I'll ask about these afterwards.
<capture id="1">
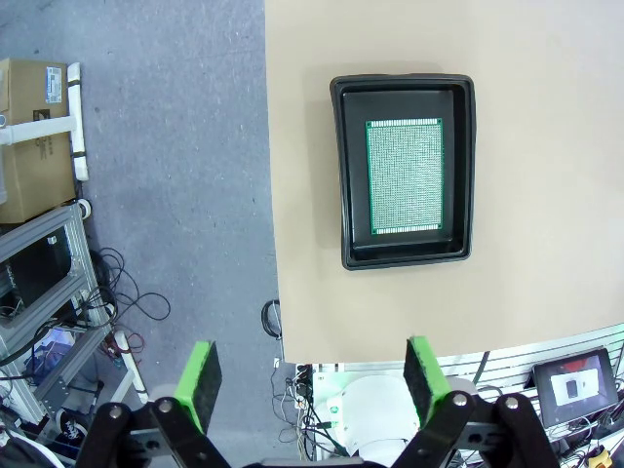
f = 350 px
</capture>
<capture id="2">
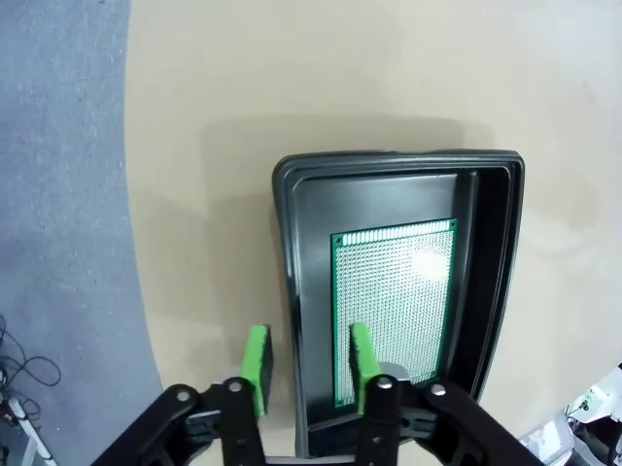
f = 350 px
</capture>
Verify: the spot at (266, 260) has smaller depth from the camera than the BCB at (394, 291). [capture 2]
Yes.
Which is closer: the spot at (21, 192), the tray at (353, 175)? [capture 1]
The tray at (353, 175) is nearer.
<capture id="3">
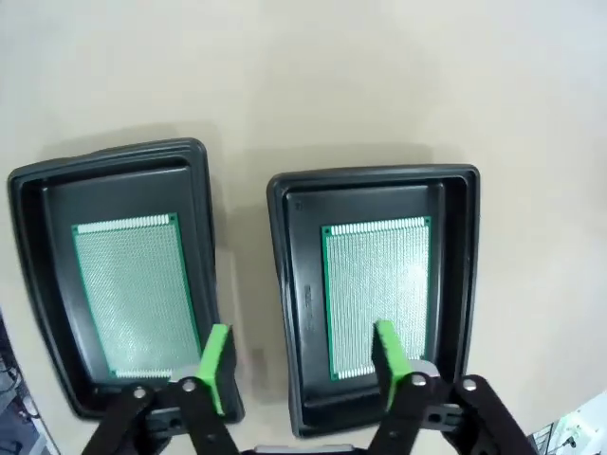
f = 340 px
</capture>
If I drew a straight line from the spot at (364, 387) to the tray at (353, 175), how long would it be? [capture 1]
Looks like 0.412 m.
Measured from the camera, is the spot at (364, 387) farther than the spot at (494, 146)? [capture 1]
Yes.
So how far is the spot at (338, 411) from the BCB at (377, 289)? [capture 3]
~0.103 m
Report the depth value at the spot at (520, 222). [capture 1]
About 0.369 m from the camera.
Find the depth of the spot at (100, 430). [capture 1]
That's 0.075 m.
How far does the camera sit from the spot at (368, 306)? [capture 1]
Its depth is about 0.411 m.
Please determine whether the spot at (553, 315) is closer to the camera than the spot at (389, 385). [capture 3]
No.
